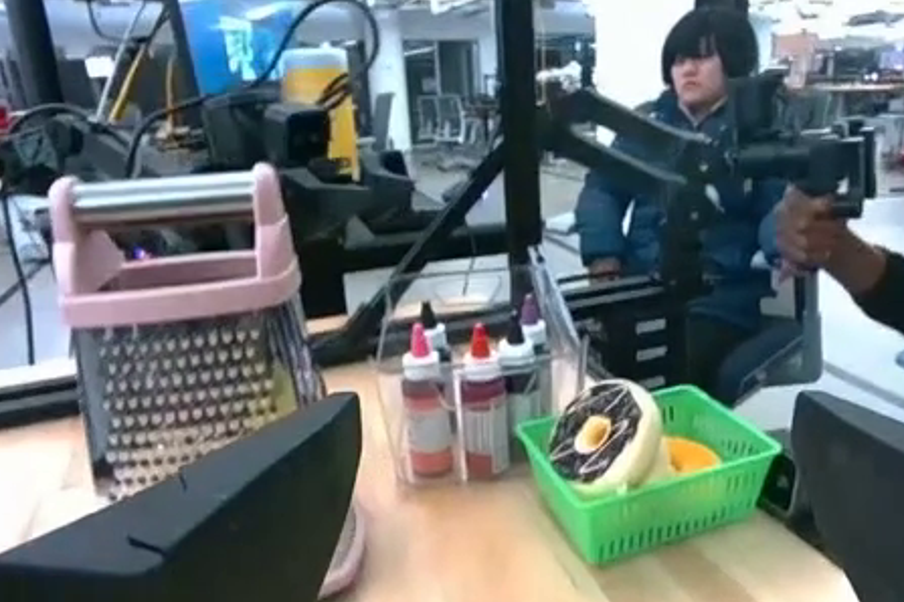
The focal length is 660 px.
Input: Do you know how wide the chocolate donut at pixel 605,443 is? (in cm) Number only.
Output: 7.9
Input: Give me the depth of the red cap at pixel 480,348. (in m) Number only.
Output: 0.495
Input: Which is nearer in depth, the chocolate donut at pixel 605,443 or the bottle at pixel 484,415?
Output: chocolate donut
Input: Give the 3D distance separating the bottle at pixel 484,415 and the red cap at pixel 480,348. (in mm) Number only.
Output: 53
